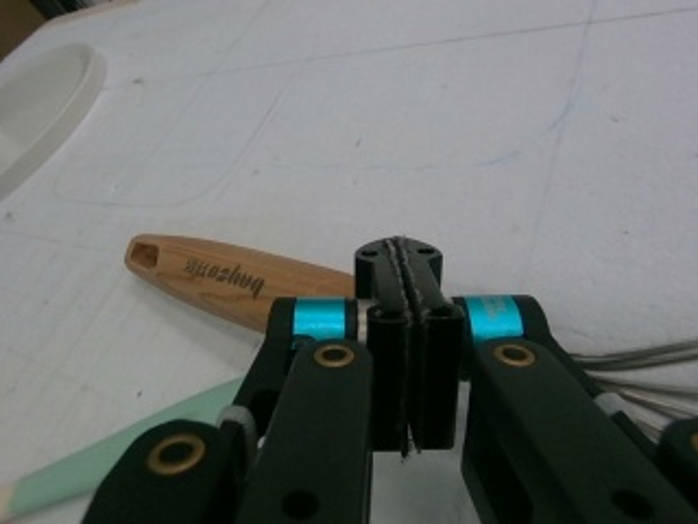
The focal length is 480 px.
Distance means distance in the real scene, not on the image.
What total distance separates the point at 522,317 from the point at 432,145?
10.0 cm

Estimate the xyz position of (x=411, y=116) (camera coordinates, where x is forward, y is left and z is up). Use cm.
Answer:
(18.1, -2.4, 5.5)

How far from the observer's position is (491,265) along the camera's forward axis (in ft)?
0.430

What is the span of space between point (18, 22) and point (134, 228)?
196.1cm

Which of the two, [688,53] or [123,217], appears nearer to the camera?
[688,53]

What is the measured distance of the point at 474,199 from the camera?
0.146 m

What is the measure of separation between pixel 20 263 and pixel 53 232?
0.85 inches

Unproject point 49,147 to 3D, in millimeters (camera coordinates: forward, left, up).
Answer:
(304, 195, 74)

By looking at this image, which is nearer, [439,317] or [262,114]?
[439,317]

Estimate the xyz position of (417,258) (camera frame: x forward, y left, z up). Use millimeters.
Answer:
(97, -14, 1)

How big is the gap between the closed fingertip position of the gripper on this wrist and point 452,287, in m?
0.029

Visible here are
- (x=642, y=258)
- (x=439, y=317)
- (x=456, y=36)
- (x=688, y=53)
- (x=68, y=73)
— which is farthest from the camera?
(x=68, y=73)

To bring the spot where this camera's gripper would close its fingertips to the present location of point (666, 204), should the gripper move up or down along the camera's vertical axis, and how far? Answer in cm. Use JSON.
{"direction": "up", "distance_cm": 2.1}

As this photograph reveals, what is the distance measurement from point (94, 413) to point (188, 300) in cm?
5.0

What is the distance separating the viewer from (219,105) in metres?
0.249

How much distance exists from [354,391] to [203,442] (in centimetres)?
1.9

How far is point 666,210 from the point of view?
4.72 inches

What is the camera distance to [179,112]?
26.4 cm

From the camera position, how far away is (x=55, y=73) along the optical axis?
369mm

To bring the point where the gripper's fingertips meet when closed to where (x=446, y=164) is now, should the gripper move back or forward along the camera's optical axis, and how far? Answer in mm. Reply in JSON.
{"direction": "forward", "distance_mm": 47}

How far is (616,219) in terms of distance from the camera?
0.124 m

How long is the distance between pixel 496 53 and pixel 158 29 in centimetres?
29.3

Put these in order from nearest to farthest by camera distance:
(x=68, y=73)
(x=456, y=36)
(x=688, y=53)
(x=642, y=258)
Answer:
(x=642, y=258) < (x=688, y=53) < (x=456, y=36) < (x=68, y=73)

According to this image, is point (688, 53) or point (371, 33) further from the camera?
point (371, 33)

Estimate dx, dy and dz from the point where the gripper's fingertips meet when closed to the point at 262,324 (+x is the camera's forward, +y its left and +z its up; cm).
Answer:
(1.4, 3.1, -1.0)

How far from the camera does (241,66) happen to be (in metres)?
0.266

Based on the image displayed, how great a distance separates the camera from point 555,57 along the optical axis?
16.8cm
